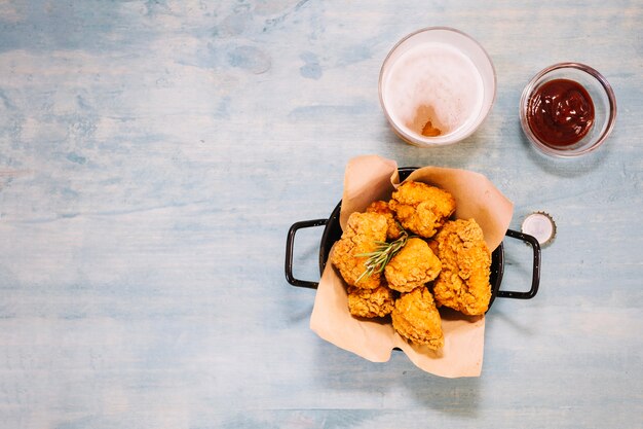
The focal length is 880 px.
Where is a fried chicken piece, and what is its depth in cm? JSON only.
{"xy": [463, 267], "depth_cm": 73.4}
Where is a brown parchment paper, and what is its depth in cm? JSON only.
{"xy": [454, 324], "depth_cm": 76.7}
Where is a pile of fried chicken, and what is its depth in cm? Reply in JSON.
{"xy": [417, 263], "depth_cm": 72.4}
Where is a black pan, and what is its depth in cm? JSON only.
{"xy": [337, 233], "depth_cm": 79.1}
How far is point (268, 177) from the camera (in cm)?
85.0
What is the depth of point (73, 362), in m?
0.864
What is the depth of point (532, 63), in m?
0.847
